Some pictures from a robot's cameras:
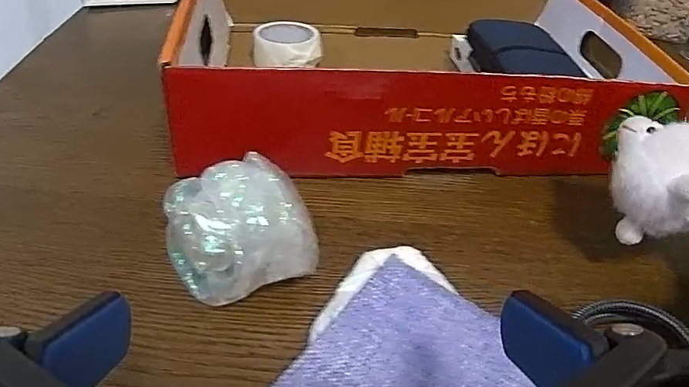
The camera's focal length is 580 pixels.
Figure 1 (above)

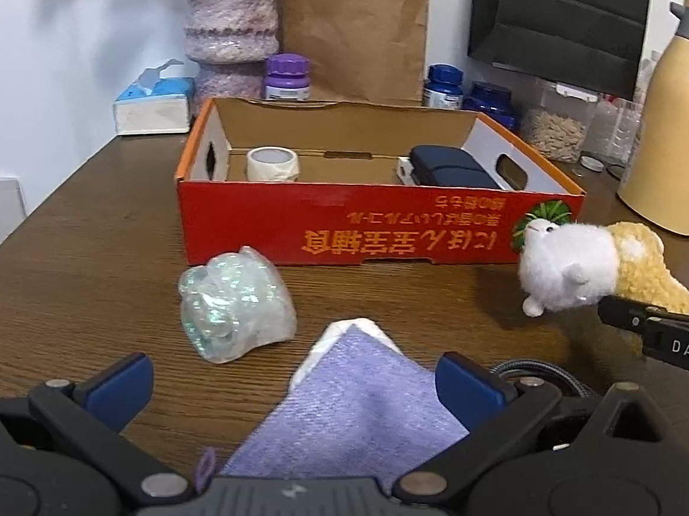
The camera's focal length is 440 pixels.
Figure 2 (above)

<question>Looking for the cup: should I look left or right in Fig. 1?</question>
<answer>left</answer>
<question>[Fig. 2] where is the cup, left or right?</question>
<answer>left</answer>
